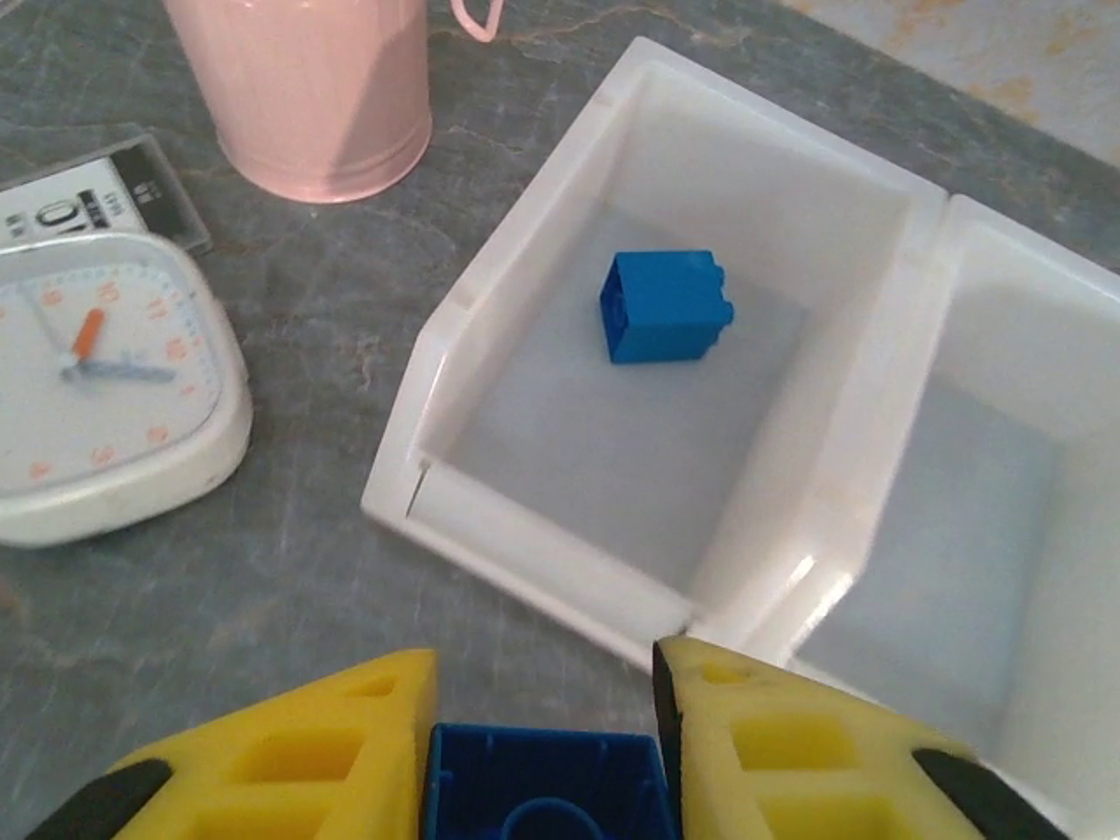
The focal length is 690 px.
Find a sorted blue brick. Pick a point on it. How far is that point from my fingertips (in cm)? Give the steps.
Where the fingertips would meet: at (560, 676), depth ≈ 9.4 cm
Sorted blue brick: at (665, 307), depth ≈ 25.1 cm
Ahead = object depth - fingertip depth = 25.1 - 9.4 = 15.7 cm
Right of the fingertips ≈ 4.1 cm
Down from the fingertips ≈ -7.7 cm
Total distance = √(ahead² + right² + down²) = √(15.7² + 4.1² + (-7.7)²) = 18.0 cm
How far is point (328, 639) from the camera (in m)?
0.227
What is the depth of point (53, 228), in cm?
25.4
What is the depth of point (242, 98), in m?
0.242
